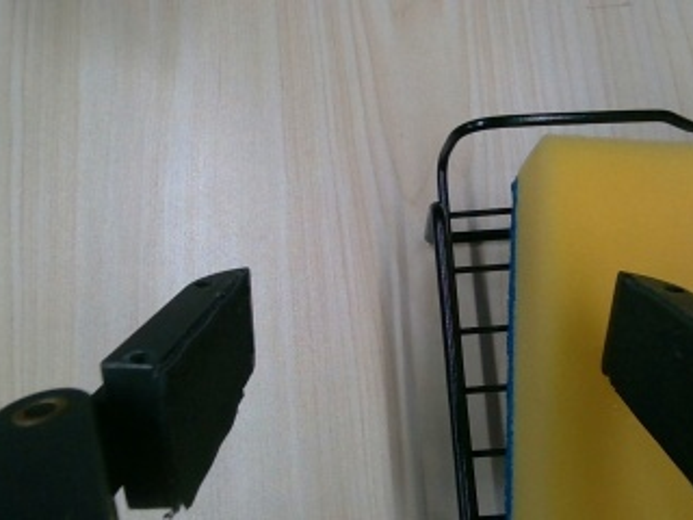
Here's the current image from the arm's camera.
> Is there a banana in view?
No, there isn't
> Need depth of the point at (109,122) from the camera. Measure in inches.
7.8 inches.
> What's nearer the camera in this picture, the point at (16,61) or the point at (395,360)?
The point at (395,360).
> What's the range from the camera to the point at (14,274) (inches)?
7.5 inches.
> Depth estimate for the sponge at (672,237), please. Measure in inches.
4.2 inches.
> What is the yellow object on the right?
A sponge
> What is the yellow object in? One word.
Basket
